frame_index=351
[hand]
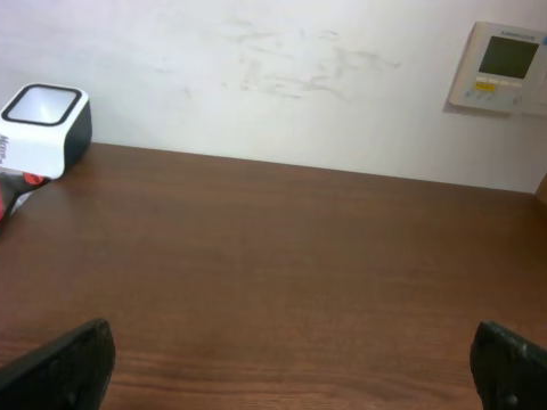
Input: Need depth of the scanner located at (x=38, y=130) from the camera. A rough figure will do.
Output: 46 cm.
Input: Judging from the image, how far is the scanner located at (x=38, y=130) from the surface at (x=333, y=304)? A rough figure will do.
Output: 41 cm.
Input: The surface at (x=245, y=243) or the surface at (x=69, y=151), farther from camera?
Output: The surface at (x=69, y=151).
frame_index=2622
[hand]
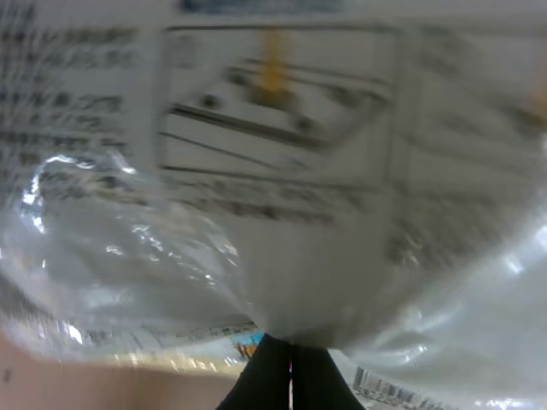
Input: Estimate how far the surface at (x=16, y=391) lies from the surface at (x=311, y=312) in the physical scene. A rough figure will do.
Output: 28 cm.
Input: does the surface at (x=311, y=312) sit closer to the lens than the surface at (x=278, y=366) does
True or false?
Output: False.
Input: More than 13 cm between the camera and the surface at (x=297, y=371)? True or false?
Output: False.
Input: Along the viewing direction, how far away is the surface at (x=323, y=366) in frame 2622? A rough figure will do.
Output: 7 cm.
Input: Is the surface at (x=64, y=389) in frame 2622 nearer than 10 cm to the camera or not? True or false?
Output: False.
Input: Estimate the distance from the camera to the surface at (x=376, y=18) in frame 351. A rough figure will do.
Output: 54 cm.
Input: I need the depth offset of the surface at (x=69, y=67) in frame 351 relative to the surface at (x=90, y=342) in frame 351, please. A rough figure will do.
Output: 47 cm.
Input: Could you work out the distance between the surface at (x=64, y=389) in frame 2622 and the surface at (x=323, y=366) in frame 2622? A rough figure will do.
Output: 23 cm.
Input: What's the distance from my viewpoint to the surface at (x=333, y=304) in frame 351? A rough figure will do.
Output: 35 cm.
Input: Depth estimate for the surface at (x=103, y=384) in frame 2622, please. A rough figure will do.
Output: 21 cm.
